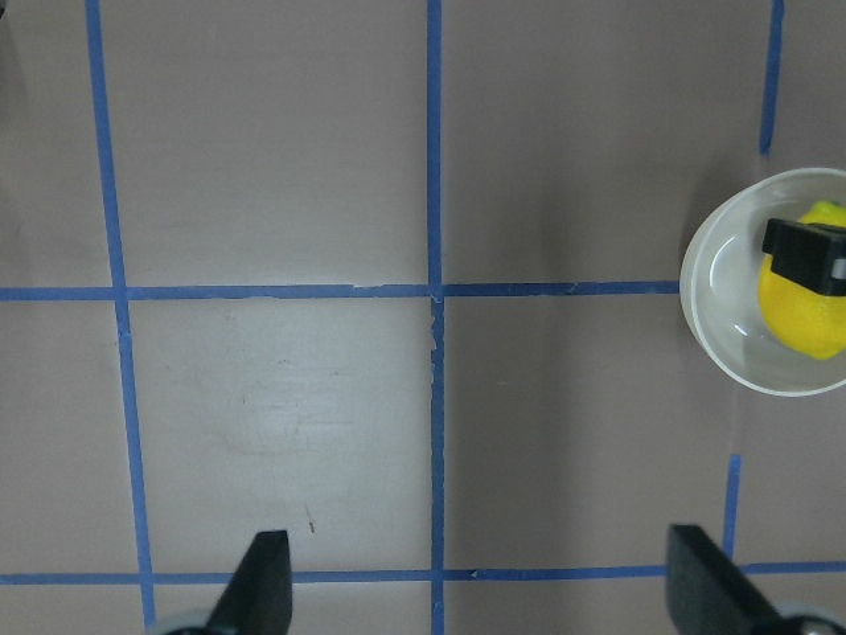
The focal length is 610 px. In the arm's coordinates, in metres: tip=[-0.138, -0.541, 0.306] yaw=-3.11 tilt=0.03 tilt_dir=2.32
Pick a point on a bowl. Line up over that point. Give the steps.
Bowl: at (718, 281)
Where the gripper would land: (438, 339)
Gap right in the image ≈ 0.212 m
Gap up in the image ≈ 0.040 m
Image right, in the arm's axes = (cos(yaw), sin(yaw)) = (cos(-3.11), sin(-3.11)) = (-1.000, -0.032)
Image up, in the arm's axes = (-sin(yaw), cos(yaw)) = (0.032, -1.000)
Move = gap right * image right + gap up * image up = 0.212 * (-1.000, -0.032) + 0.040 * (0.032, -1.000) = (-0.211, -0.047) m
Target = tip + move = (-0.138, -0.541) + (-0.211, -0.047) = (-0.349, -0.588) m
Distance to move = sqrt((-0.211)^2 + (-0.047)^2) = 0.216 m
Lined up to begin with (within 0.02 m)? 0.216 >= 0.02, so no
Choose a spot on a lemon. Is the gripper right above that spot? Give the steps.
Lemon: at (807, 320)
Where the gripper would land: (438, 339)
Gap right in the image ≈ 0.247 m
Gap up in the image ≈ 0.016 m
Image right, in the arm's axes = (cos(yaw), sin(yaw)) = (cos(-3.11), sin(-3.11)) = (-1.000, -0.032)
Image up, in the arm's axes = (-sin(yaw), cos(yaw)) = (0.032, -1.000)
Move = gap right * image right + gap up * image up = 0.247 * (-1.000, -0.032) + 0.016 * (0.032, -1.000) = (-0.246, -0.024) m
Target = tip + move = (-0.138, -0.541) + (-0.246, -0.024) = (-0.384, -0.565) m
Distance to move = sqrt((-0.246)^2 + (-0.024)^2) = 0.247 m
Lined up (within 0.02 m)? 0.247 >= 0.02, so no
